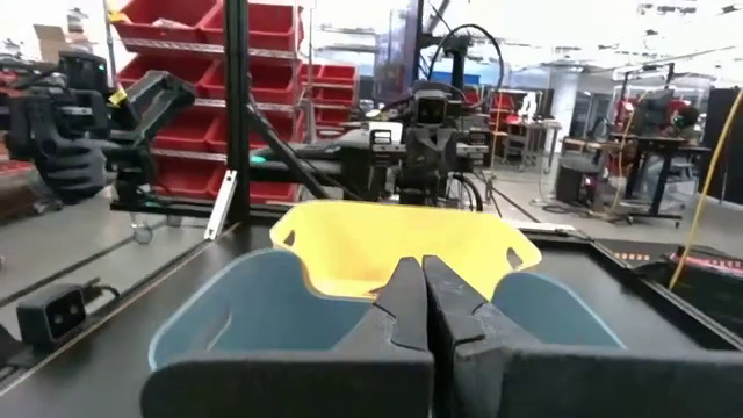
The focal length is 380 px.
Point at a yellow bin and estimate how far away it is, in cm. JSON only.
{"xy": [350, 238], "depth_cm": 55.5}
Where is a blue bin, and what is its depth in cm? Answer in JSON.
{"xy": [253, 311], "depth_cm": 32.7}
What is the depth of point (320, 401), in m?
0.034
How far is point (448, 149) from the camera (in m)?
0.538
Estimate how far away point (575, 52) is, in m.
4.825
